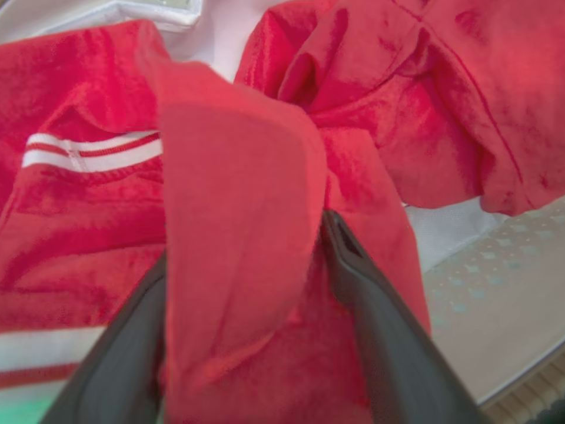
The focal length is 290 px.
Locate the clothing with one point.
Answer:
[234,205]

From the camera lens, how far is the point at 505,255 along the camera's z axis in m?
0.17

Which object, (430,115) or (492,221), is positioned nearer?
(430,115)

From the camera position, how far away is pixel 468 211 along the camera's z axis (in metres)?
0.19

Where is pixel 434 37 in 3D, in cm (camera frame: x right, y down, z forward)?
(5.9, -6.7, 11.1)

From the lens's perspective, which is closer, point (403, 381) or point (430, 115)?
point (403, 381)

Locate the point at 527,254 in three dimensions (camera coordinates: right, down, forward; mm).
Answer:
(128, 22, 157)

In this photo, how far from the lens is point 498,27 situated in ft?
0.36

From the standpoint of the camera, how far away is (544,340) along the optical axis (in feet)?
0.40

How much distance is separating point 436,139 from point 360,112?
0.04 m

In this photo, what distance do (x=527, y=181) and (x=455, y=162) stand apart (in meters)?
0.03

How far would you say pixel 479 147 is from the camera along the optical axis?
5.26 inches

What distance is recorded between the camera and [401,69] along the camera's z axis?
4.80 inches

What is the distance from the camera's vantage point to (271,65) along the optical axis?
0.15m

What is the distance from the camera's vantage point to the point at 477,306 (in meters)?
0.15

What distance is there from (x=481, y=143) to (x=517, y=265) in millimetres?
76
